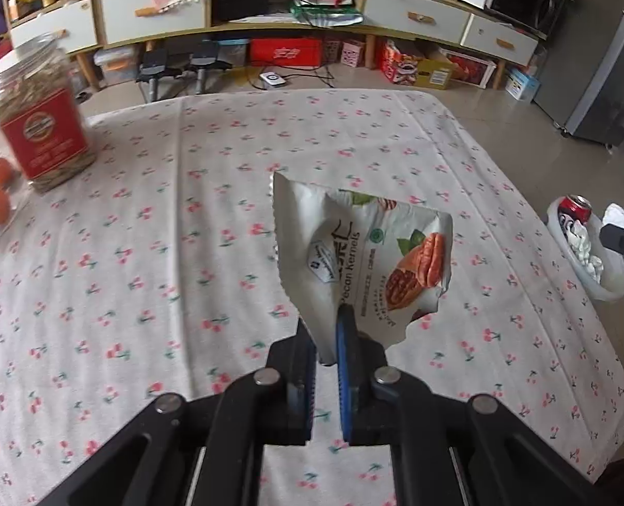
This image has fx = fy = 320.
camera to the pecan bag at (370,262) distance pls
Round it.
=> 13 cm
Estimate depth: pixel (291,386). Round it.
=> 8 cm
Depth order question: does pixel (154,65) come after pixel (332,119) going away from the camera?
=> yep
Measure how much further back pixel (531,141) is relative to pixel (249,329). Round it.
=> 85 cm
